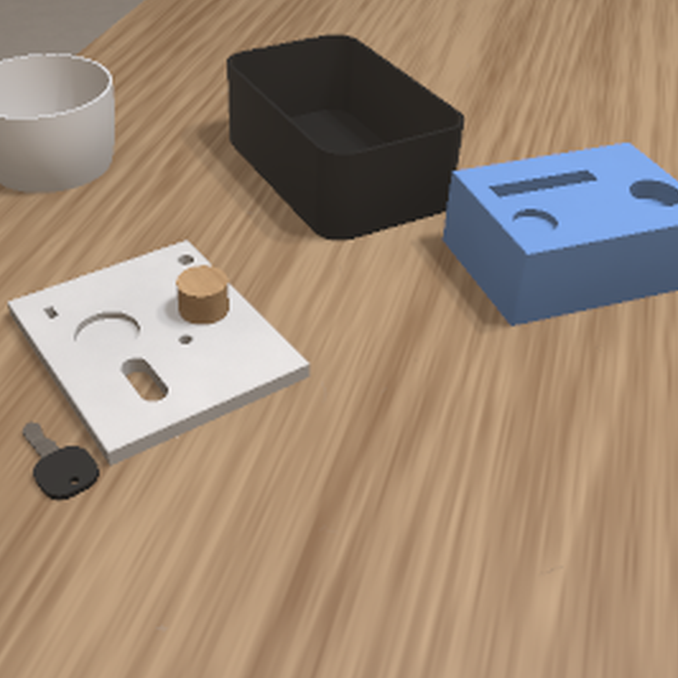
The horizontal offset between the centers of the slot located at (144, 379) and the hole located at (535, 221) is 20.8 cm.
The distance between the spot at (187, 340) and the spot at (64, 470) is 9.4 cm.
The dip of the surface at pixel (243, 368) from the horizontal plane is 0 degrees.
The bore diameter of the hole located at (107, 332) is 3.2 cm.
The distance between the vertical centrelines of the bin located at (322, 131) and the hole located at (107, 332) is 21.3 cm.
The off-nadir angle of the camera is 49 degrees.
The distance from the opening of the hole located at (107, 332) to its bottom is 0.4 cm.
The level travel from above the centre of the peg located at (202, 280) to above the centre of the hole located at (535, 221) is 17.0 cm.
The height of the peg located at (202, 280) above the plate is 1.8 cm.
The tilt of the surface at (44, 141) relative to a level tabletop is 87 degrees.
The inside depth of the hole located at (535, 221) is 0.4 cm.
